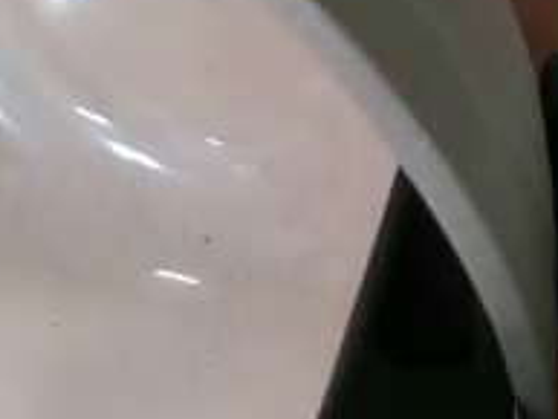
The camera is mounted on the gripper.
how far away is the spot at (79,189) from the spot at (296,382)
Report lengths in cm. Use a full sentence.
Going straight from the spot at (296,382) to the spot at (79,189) covers 5.3 centimetres.
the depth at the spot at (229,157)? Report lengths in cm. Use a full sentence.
The spot at (229,157) sits 16.2 centimetres from the camera.
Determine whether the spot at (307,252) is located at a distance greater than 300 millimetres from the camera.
no
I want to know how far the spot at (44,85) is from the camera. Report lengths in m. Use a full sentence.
The spot at (44,85) lies at roughly 0.169 metres from the camera.
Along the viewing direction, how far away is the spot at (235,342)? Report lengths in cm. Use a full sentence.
Measured from the camera, the spot at (235,342) is 16.8 centimetres away.
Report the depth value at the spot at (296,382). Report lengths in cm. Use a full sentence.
The depth of the spot at (296,382) is 16.0 centimetres.
